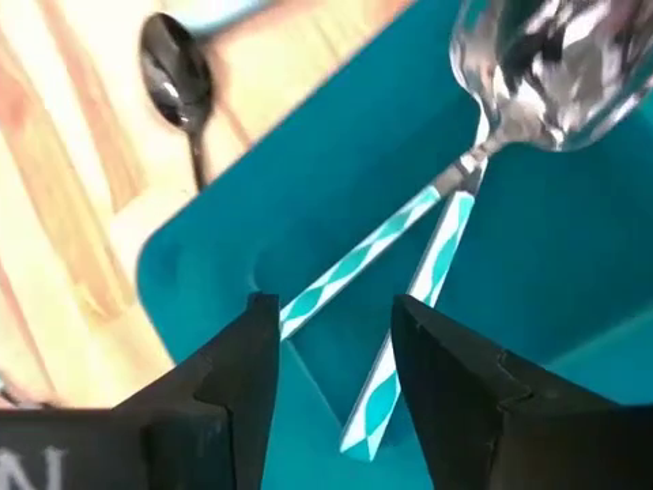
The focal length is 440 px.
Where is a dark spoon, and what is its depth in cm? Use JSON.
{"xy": [177, 76], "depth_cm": 20.6}
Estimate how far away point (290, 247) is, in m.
0.204
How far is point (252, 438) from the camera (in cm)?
7.2
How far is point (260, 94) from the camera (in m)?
0.211
